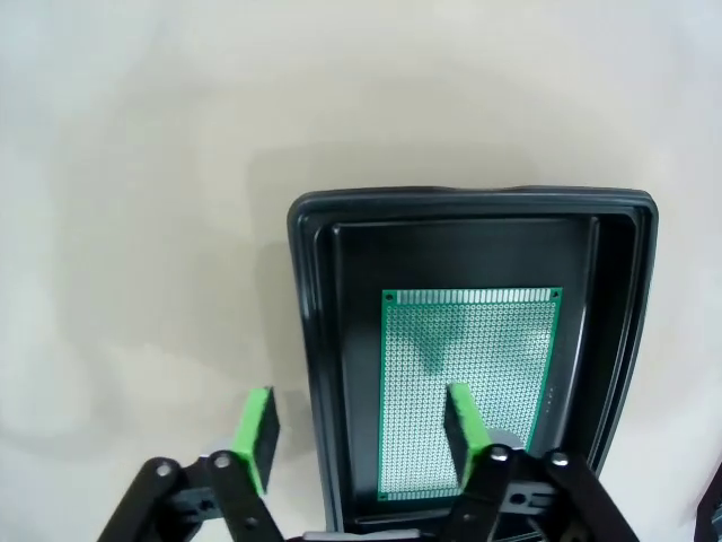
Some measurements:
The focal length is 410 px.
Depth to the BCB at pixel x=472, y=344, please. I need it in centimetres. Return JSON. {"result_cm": 17.2}
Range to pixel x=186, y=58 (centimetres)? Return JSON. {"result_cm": 13.4}
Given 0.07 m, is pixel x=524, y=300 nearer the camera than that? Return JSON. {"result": false}
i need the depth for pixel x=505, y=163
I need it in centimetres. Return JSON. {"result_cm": 15.1}
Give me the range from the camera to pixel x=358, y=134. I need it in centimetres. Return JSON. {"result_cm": 14.6}
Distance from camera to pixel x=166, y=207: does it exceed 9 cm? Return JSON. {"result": true}
